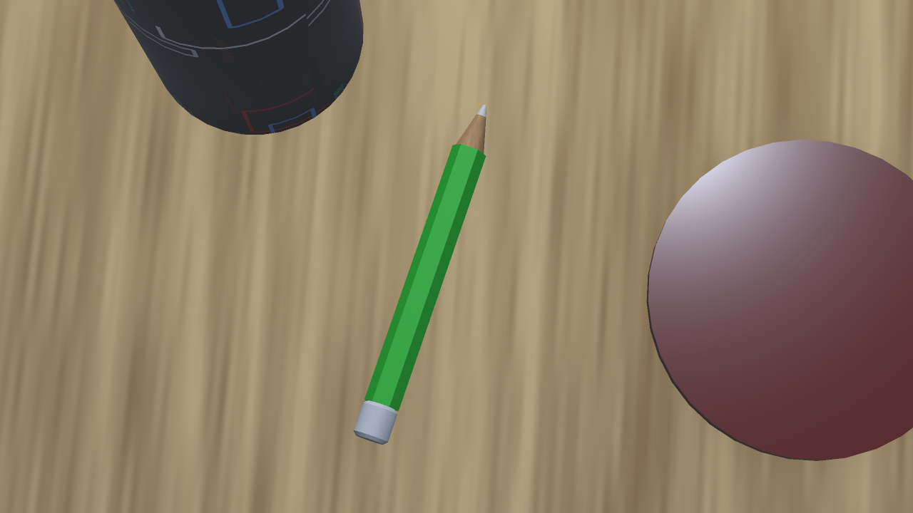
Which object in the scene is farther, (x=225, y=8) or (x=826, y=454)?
(x=826, y=454)

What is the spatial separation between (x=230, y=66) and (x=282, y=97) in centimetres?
3.5

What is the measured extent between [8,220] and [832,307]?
0.762ft

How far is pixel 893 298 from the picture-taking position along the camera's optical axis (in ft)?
1.497

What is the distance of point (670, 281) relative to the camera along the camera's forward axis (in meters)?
0.457

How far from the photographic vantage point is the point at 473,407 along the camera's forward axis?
454 millimetres

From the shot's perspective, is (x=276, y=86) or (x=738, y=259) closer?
(x=276, y=86)

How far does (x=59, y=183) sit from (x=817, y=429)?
0.731 ft

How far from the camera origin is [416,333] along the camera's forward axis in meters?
0.450

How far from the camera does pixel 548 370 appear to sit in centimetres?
45.6

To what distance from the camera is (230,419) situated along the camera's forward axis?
0.454m

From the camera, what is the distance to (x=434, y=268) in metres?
0.452

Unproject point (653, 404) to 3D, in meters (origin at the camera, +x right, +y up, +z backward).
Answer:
(0.055, -0.041, -0.455)

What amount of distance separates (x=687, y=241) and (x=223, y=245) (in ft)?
0.427

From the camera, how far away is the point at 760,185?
0.462 metres

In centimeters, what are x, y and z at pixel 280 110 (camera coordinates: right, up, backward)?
(-4.7, 4.0, -44.3)

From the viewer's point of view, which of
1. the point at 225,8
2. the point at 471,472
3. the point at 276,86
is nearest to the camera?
the point at 225,8
